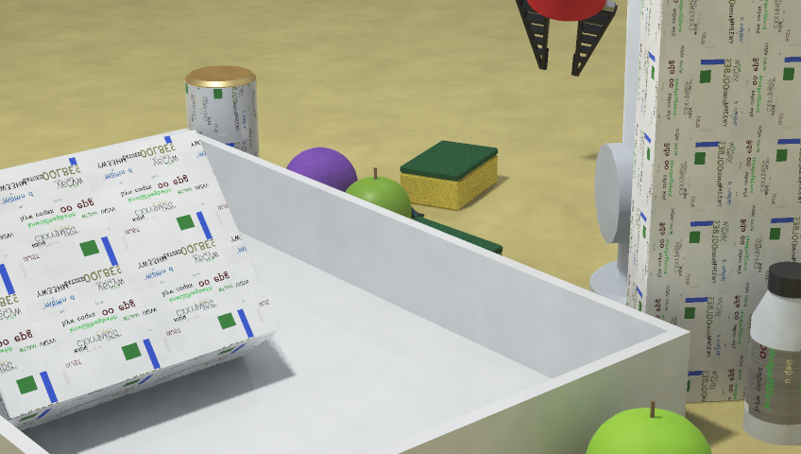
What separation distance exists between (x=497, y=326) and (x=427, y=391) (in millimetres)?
83

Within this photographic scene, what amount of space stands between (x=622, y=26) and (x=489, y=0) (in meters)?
0.248

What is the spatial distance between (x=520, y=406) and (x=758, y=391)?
0.191m

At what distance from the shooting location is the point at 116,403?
104.2 centimetres

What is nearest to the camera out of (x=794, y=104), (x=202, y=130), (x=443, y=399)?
(x=794, y=104)

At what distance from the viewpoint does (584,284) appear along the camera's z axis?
1243mm

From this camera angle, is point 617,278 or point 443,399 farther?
point 617,278

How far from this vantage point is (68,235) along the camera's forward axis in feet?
3.305

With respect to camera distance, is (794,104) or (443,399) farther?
(443,399)

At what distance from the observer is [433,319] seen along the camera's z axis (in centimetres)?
116.5

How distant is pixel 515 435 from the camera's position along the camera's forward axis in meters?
0.887

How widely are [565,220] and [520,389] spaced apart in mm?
353

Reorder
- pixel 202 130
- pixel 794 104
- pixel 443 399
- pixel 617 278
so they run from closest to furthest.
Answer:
pixel 794 104, pixel 443 399, pixel 617 278, pixel 202 130

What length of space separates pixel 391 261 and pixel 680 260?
0.266 m

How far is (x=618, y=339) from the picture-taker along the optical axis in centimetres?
101.3

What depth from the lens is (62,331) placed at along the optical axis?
0.980 meters

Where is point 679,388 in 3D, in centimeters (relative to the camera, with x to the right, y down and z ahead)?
(18.1, 10.4, 98.3)

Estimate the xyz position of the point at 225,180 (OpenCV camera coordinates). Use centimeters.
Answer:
(-15.6, -4.2, 135.3)

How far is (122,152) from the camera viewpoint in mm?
1052

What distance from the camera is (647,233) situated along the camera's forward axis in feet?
3.286

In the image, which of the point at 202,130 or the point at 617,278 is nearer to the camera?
the point at 617,278

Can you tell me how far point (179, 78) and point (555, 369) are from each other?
0.929 meters

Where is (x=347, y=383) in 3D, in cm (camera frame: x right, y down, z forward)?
(-3.8, 11.0, 106.9)
